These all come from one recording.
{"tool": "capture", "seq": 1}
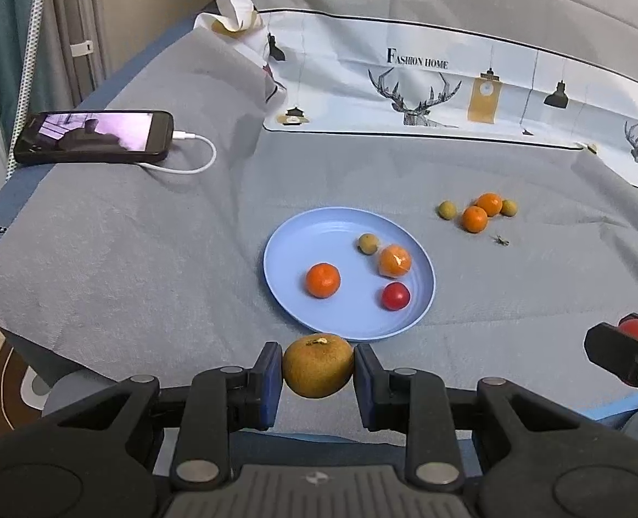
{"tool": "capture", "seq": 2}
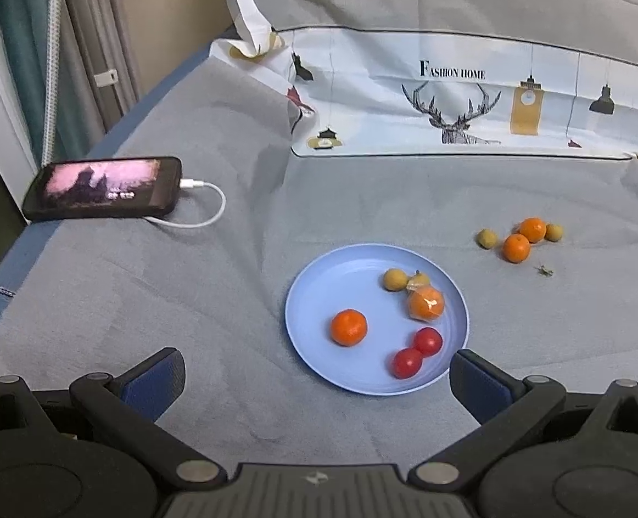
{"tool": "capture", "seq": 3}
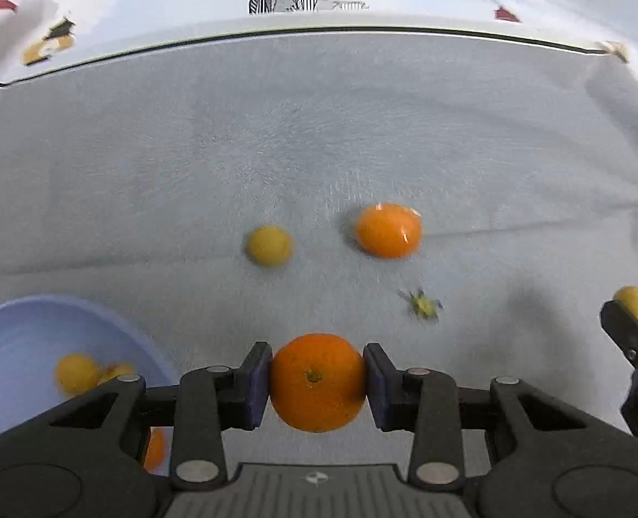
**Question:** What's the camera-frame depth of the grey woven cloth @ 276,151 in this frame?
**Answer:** 10.9in.

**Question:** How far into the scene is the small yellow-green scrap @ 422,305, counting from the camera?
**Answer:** 9.8in.

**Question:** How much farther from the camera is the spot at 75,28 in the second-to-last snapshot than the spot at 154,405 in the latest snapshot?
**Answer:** 22.5in.

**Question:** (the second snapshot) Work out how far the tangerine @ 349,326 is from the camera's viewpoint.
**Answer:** 16.1in.

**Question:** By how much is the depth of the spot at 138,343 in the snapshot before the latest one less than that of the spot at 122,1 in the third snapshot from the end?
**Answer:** 20.8in.

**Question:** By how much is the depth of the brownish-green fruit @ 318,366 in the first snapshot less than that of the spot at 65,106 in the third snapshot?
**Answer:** 5.8in.

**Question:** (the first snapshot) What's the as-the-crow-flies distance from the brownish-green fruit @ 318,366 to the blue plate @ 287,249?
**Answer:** 14.1in.

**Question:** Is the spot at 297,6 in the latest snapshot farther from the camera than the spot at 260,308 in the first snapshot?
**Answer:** No.

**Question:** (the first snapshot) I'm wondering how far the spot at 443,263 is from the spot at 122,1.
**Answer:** 39.3in.

